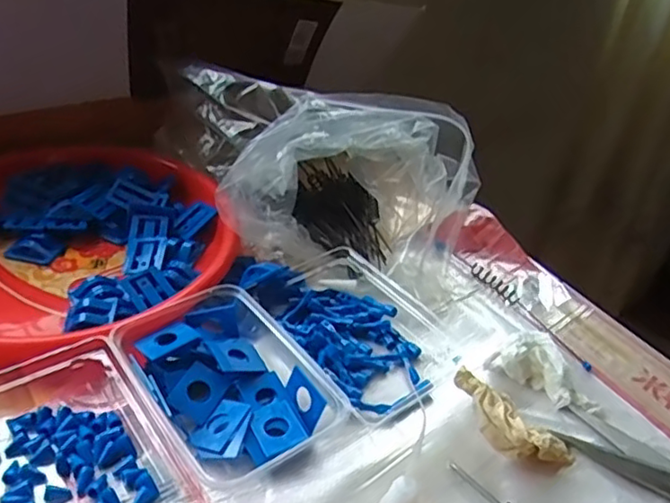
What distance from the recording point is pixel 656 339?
174.4cm

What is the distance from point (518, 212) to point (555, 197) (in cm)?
11.3

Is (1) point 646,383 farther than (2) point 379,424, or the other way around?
(1) point 646,383

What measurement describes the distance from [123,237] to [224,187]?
113 millimetres

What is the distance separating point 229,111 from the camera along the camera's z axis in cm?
61.7

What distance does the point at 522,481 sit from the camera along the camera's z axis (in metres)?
0.431

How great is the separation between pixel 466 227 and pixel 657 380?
9.35 inches

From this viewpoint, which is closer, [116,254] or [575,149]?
[116,254]

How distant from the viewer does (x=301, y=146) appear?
58.3cm

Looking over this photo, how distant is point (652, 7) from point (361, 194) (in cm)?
93.0

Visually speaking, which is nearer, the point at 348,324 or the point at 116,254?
the point at 348,324

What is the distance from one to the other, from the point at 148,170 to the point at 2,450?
331 mm

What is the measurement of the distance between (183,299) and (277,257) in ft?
0.381

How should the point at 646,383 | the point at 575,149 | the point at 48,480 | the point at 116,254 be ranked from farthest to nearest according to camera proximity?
1. the point at 575,149
2. the point at 116,254
3. the point at 646,383
4. the point at 48,480

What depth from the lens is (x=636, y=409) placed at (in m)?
0.498

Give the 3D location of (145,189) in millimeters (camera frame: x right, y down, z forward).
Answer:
(-193, -64, 634)

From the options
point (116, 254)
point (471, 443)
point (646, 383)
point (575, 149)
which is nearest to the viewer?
point (471, 443)

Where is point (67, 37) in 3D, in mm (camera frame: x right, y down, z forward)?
(-305, -245, 707)

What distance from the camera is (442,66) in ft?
4.778

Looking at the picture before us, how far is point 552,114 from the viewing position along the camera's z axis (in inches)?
55.81

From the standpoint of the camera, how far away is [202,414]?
1.461ft

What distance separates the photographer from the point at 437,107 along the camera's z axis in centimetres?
62.1

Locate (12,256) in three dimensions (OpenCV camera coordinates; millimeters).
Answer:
(-296, 5, 568)
